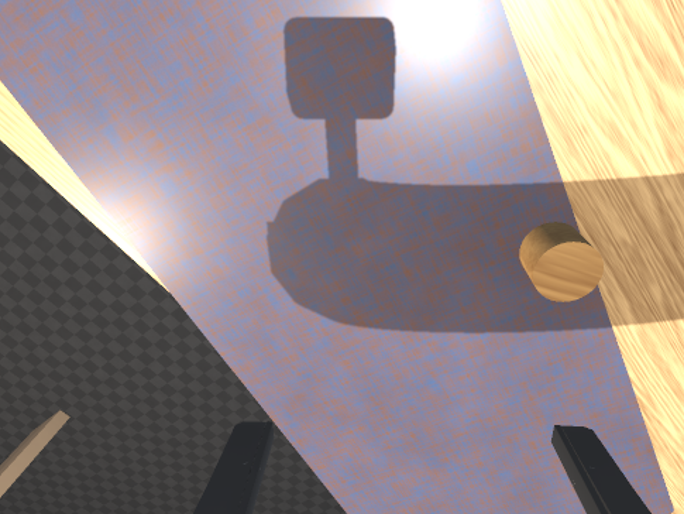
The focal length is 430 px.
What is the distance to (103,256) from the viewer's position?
140.9 cm

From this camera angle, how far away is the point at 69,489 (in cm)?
197.5

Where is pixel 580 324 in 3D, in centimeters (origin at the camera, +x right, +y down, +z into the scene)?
(15.3, 4.3, 26.4)

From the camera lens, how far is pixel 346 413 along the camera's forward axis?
0.319 m

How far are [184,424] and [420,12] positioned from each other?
1.822 metres

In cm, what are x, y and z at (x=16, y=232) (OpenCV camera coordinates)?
(-101.0, -8.0, 140.3)

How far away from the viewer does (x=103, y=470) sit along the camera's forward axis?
6.223 feet

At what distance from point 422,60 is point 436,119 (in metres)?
0.030

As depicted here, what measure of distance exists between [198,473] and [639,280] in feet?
6.505

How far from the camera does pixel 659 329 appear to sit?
261 mm

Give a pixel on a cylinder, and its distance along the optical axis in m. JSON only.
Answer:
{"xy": [560, 261], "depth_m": 0.217}

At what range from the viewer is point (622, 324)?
0.262m

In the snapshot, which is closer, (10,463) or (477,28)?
(477,28)

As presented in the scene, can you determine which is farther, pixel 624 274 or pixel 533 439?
pixel 533 439

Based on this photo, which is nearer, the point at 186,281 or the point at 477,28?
the point at 477,28

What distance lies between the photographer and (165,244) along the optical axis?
0.886ft

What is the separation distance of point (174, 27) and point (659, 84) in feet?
0.798

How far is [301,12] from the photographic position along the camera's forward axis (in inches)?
7.98
